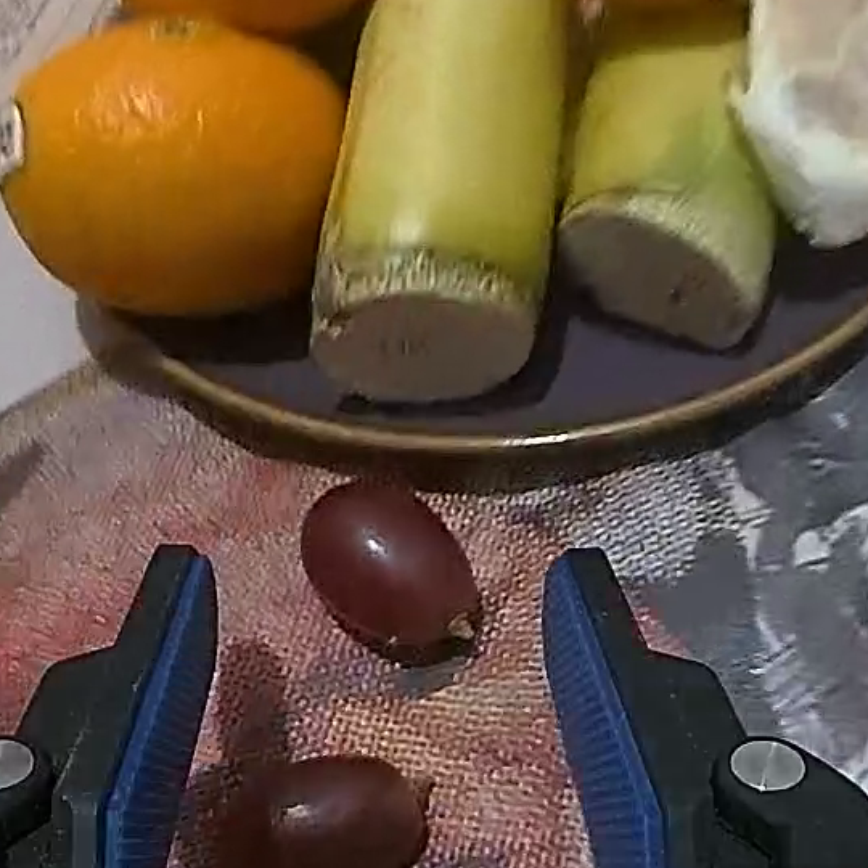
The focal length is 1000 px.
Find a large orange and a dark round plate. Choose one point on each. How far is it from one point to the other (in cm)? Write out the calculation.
Large orange: at (163, 153), depth ≈ 14.4 cm
Dark round plate: at (601, 384), depth ≈ 15.1 cm
Difference in the image plane ≈ 7.5 cm
Depth difference = 15.1 - 14.4 = 0.7 cm
Distance = √(difference in the image plane² + depth difference²) = √(7.5² + 0.7²) = 7.5 cm
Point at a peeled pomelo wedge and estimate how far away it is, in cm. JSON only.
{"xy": [860, 95], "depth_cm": 13.9}
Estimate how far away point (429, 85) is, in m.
0.15
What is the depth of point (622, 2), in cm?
15.6
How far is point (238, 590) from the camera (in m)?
0.15
